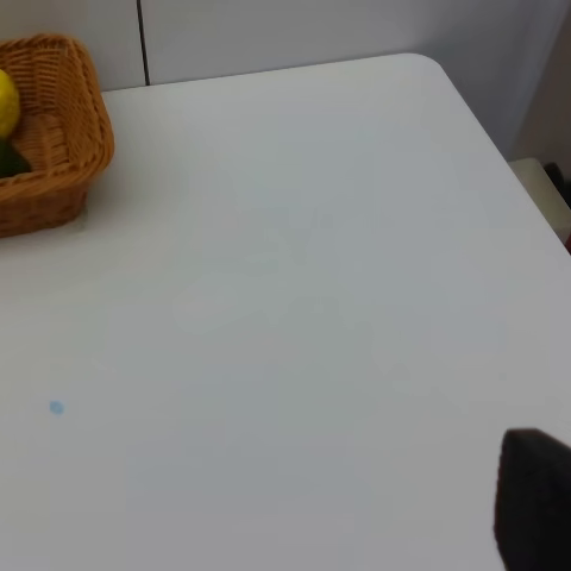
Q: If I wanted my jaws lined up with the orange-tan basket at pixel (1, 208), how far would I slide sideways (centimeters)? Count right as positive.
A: -13.8
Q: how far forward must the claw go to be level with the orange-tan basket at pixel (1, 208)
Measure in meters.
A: 0.373
